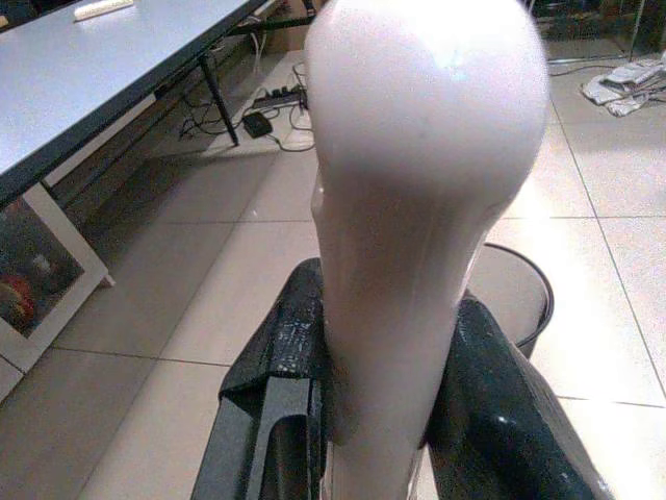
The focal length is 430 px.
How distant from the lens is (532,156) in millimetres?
68

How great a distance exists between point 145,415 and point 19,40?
842mm

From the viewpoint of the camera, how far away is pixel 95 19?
906 mm

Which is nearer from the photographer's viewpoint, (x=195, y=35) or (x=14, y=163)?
(x=14, y=163)

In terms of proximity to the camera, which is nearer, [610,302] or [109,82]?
[109,82]

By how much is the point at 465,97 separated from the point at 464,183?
1.2 centimetres

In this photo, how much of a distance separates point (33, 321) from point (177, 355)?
0.43 m

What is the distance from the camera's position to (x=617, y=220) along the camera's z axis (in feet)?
3.49

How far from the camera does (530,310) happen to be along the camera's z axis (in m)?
0.72

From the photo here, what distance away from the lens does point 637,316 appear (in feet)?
2.84

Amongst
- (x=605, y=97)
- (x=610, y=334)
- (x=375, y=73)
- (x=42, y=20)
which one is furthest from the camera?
(x=605, y=97)

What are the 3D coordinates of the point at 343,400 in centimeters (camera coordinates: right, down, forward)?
(0.1, 2.3, 6.6)

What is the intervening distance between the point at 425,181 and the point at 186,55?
2.217 feet

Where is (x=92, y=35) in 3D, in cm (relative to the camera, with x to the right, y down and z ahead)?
(-45.6, -40.4, 78.5)

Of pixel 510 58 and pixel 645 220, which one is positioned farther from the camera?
pixel 645 220

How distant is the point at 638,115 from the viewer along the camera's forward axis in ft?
4.56

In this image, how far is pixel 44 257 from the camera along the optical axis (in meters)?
1.13

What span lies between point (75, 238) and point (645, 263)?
145.8 centimetres

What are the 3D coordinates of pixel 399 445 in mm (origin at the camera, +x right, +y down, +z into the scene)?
(11, 33, 72)

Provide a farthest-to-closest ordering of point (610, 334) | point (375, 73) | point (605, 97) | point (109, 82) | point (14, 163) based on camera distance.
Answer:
point (605, 97)
point (610, 334)
point (109, 82)
point (14, 163)
point (375, 73)

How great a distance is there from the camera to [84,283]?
3.972ft

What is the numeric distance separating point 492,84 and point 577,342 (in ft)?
3.08

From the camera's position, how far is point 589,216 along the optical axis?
1092 mm
